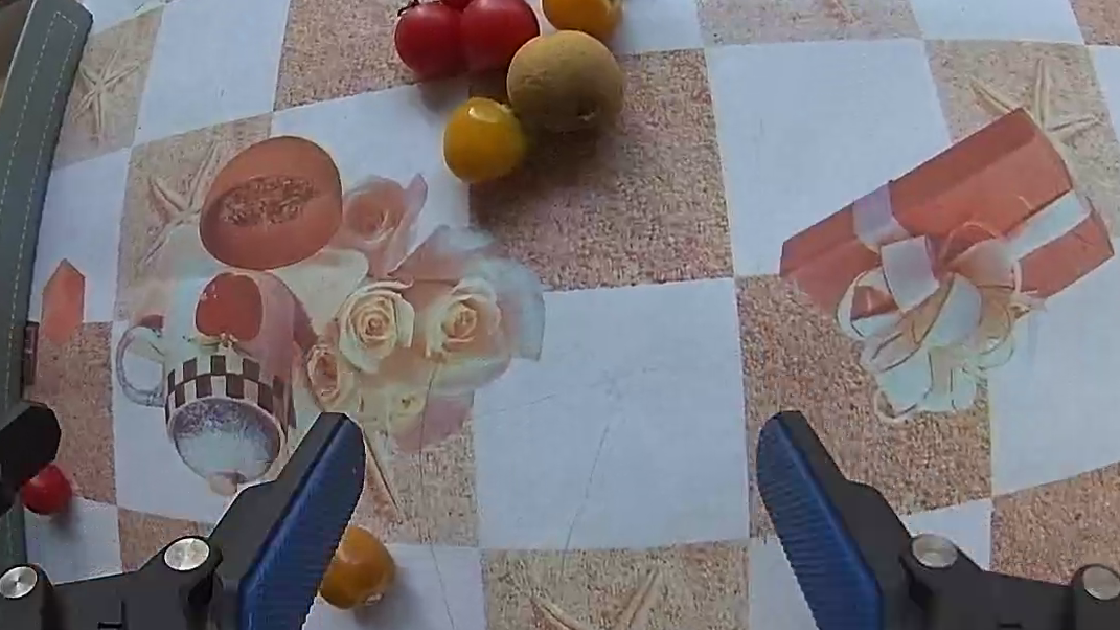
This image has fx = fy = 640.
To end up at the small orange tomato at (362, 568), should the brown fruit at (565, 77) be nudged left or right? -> left
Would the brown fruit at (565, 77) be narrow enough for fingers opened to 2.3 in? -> yes
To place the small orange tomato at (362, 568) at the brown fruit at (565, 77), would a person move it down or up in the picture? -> up
